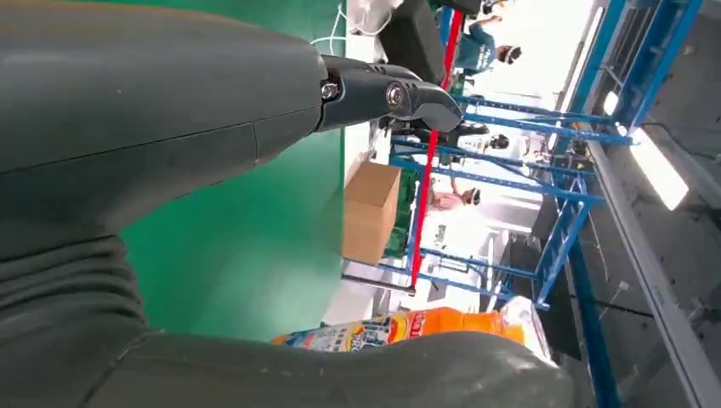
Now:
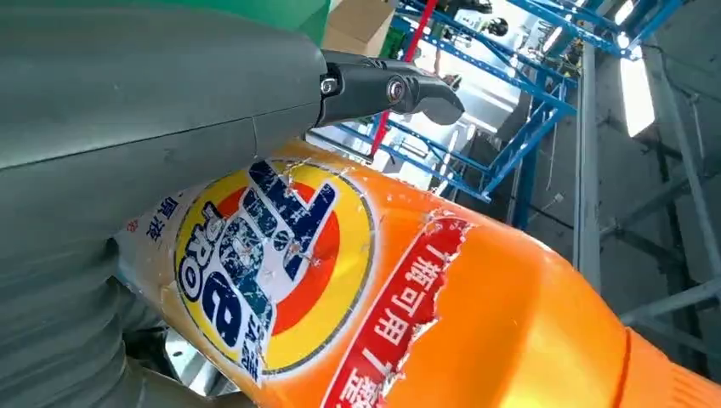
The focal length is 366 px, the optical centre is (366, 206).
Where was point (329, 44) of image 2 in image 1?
[350, 213]
